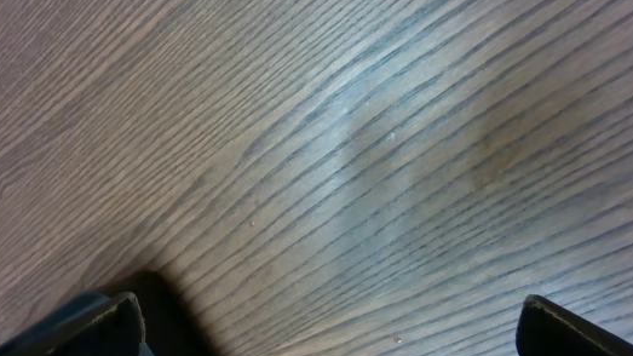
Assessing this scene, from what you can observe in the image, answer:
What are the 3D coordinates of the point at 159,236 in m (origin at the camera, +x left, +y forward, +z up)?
(0.104, 0.262, -0.039)

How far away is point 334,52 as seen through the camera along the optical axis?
20.2 centimetres

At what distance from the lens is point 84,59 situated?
0.25m

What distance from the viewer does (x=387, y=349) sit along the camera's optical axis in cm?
23.0

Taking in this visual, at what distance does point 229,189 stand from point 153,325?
0.311 ft

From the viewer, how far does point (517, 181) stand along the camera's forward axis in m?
0.19

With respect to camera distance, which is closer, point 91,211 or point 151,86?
point 151,86

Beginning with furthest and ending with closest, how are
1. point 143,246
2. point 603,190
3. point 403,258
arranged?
point 143,246, point 403,258, point 603,190

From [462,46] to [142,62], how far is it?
0.602 feet

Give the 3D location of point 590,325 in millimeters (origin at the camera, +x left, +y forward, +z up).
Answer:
(-53, 74, -28)

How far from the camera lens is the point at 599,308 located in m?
0.19

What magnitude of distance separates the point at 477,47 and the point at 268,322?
19.9 centimetres

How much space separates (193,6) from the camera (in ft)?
0.72

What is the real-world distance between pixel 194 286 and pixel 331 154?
13.1cm

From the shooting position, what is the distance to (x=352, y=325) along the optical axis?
0.23 meters

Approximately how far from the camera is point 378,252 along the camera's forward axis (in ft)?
0.72

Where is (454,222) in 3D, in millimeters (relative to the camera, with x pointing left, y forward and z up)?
(-72, 202, -23)

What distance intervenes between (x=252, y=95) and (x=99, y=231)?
0.503ft

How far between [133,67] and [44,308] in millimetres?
210

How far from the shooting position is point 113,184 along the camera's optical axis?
0.27 m

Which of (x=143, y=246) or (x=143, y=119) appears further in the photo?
(x=143, y=246)

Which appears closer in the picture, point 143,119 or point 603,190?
point 603,190

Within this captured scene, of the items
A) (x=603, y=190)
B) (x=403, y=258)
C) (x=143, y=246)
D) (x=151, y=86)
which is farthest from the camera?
(x=143, y=246)
